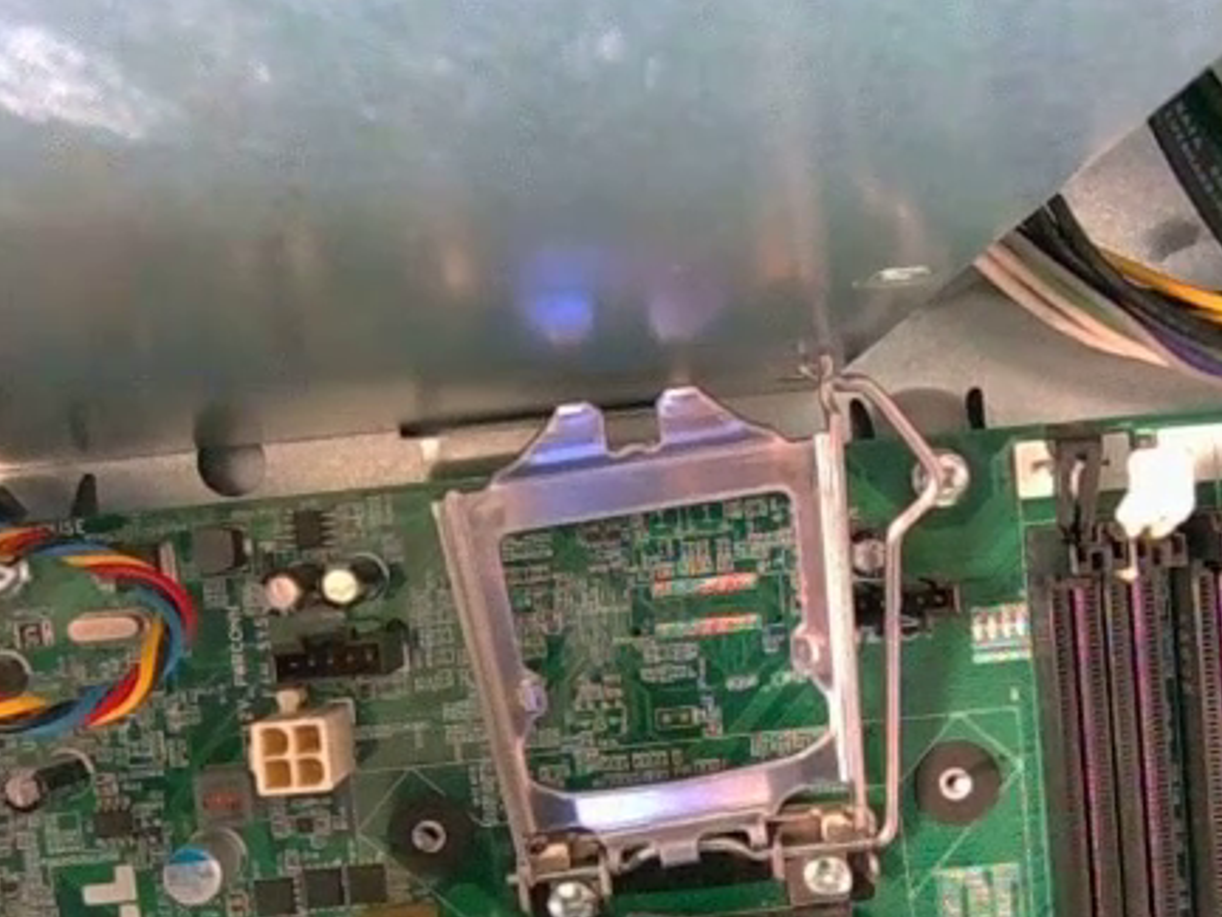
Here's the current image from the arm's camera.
[INFO] pixel of the metal load plate: (673,622)
